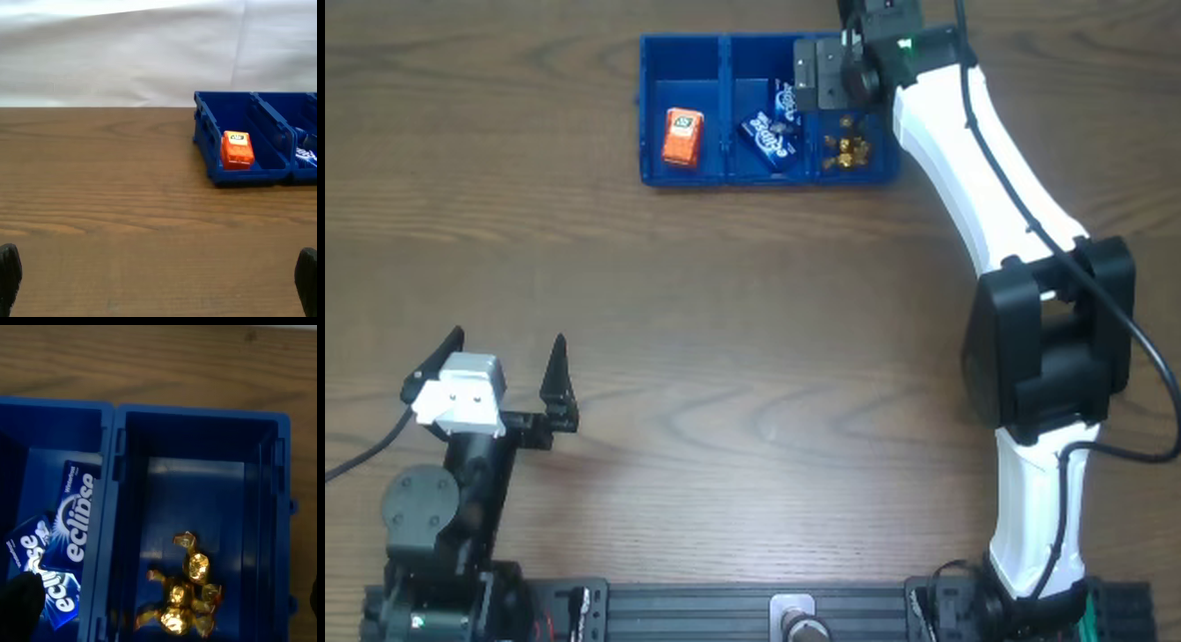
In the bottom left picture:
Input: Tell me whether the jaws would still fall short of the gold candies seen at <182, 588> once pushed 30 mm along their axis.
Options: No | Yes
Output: Yes
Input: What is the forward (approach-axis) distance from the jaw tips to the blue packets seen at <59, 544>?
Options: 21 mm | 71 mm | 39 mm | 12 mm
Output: 71 mm
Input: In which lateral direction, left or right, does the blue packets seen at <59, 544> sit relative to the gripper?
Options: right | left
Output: left
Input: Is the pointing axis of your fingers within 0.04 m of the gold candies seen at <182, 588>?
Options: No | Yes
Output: No
